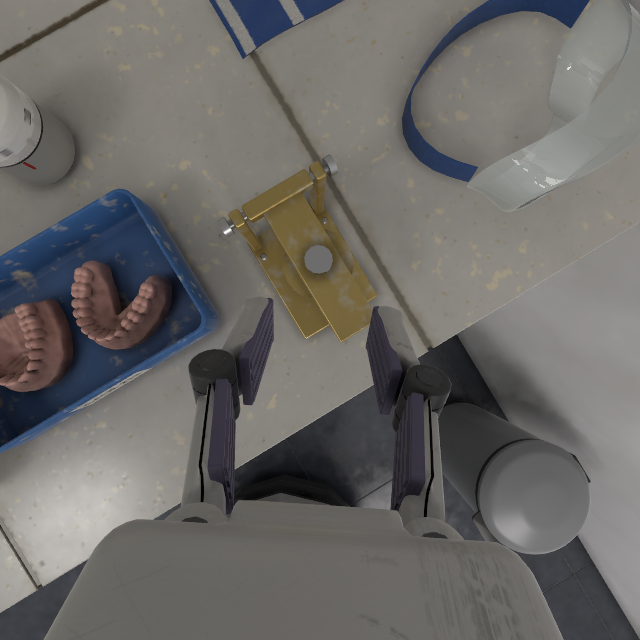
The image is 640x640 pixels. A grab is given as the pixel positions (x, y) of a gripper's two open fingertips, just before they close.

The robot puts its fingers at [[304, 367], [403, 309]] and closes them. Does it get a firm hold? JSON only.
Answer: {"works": false, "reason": "off_balance"}

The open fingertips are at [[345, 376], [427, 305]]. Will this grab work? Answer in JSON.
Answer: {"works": false, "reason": "misses"}

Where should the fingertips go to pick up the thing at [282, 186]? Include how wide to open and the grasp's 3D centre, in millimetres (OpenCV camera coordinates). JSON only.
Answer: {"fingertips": [[258, 282], [359, 227]], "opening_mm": 88, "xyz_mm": [-8, -49, 229]}

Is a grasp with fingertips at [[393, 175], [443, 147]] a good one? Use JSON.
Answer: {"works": true}

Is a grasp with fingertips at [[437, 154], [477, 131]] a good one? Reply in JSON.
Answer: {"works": false, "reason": "misses"}

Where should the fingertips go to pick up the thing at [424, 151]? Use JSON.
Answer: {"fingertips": [[393, 174], [439, 143]]}

